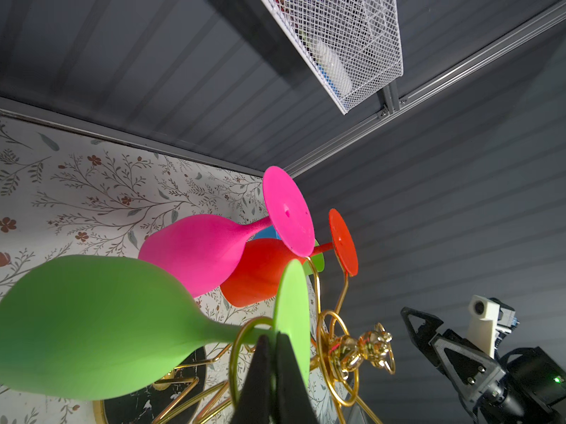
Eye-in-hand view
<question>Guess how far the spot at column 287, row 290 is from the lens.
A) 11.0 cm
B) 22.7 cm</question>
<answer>A</answer>
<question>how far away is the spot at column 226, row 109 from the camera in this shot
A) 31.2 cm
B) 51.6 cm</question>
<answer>B</answer>
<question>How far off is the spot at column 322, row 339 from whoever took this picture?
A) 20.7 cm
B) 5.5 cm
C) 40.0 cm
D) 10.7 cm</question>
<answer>A</answer>
